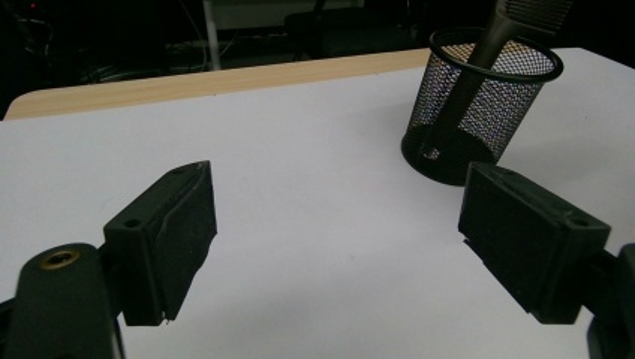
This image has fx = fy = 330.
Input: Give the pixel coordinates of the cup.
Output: (x=481, y=105)
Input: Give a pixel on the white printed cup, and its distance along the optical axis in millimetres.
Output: white printed cup not found
